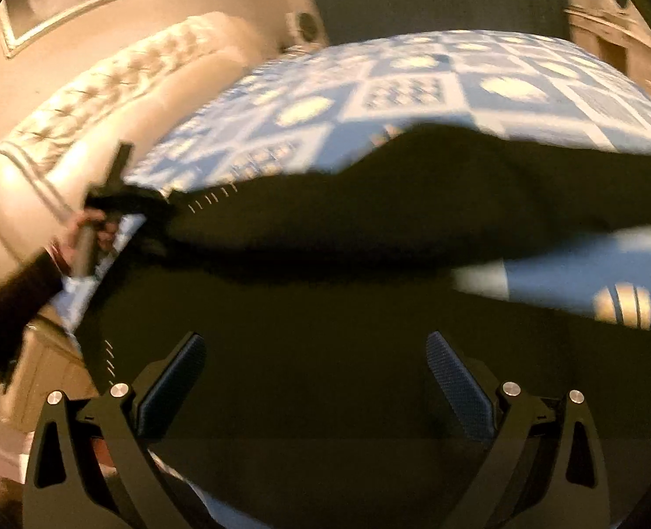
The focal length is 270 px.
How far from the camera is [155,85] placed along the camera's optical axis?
841 millimetres

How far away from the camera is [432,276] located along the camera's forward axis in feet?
0.595

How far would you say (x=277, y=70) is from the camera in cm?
110.3

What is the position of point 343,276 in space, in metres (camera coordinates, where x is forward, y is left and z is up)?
(0.206, -0.014, -0.009)

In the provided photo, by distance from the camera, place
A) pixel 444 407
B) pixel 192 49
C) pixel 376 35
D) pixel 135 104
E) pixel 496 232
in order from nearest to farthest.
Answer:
1. pixel 444 407
2. pixel 496 232
3. pixel 135 104
4. pixel 192 49
5. pixel 376 35

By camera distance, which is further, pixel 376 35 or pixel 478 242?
pixel 376 35

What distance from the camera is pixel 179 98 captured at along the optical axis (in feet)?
3.078

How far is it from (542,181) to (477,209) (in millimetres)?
86

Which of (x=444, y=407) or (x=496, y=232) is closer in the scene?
(x=444, y=407)

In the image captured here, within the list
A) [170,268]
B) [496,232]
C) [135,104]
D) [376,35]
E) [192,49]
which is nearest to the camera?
[496,232]

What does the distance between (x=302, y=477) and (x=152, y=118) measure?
1.266 m

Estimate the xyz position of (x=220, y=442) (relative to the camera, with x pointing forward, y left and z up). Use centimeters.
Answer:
(15.2, 7.4, -12.9)

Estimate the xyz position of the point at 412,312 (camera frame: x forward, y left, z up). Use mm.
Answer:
(171, -58, -32)

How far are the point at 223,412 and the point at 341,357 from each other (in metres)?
0.098

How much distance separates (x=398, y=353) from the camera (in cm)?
15.8

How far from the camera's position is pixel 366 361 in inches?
6.38

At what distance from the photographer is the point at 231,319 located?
219 mm

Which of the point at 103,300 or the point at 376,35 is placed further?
the point at 376,35

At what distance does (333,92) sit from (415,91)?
0.212 meters

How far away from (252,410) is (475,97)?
51.4cm

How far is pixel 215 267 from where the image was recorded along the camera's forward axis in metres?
0.264

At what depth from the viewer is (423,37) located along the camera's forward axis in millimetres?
798

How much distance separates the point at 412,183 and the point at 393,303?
98 mm
